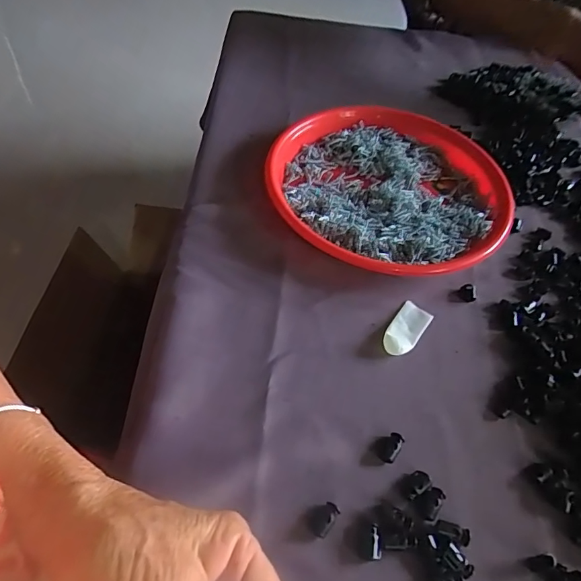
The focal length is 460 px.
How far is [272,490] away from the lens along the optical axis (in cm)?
30.2

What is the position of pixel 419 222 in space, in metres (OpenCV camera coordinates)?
(0.121, -0.063, 0.434)

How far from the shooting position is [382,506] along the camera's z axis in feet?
0.988

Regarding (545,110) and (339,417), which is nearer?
(339,417)

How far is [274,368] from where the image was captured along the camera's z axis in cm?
34.9

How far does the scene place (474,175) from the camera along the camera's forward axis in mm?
484

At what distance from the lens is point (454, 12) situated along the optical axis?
638mm

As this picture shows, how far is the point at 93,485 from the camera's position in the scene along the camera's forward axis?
21.8cm

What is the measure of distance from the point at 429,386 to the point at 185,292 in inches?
8.19

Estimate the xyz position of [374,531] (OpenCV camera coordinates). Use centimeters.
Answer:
(5.2, 14.9, 28.7)

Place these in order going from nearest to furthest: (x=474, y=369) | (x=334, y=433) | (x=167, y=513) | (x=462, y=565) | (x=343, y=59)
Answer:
1. (x=167, y=513)
2. (x=462, y=565)
3. (x=334, y=433)
4. (x=474, y=369)
5. (x=343, y=59)

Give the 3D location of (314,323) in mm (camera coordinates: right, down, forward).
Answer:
(19, 26, 376)

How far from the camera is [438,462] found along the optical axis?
316 millimetres

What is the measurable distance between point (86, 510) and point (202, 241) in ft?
0.848

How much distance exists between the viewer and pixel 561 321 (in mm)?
391

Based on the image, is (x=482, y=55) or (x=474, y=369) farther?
(x=482, y=55)

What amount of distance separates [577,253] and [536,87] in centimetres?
28.4

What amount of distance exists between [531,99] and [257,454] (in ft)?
1.813

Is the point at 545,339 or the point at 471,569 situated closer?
the point at 471,569

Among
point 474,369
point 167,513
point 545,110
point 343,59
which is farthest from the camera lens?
point 343,59

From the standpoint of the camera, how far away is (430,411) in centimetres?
34.1

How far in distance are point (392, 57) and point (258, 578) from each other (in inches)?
26.22

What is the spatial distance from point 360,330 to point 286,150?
214 mm
